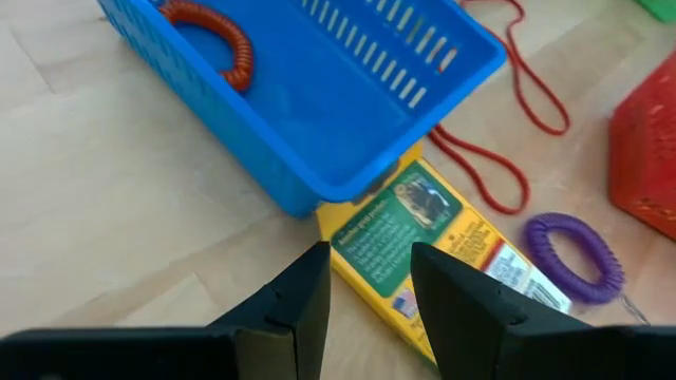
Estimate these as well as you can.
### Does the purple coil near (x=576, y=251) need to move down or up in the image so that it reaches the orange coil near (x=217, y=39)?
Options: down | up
up

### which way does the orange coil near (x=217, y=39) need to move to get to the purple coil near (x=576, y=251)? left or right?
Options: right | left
right

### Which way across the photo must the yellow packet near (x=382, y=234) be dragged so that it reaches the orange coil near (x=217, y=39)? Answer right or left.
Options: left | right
left

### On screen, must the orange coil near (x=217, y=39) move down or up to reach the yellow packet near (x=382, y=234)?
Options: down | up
down

